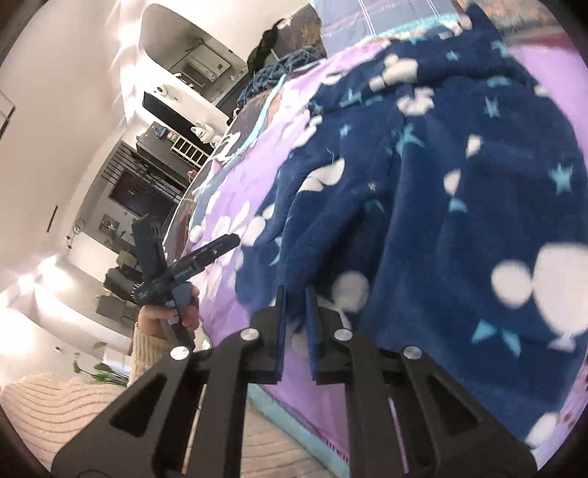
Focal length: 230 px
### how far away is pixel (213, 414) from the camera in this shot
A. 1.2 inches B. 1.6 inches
B.

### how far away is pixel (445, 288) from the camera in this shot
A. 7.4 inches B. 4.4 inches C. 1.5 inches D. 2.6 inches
B.

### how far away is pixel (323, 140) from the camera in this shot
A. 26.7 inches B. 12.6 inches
B.

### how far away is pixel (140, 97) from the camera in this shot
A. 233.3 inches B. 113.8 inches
B.

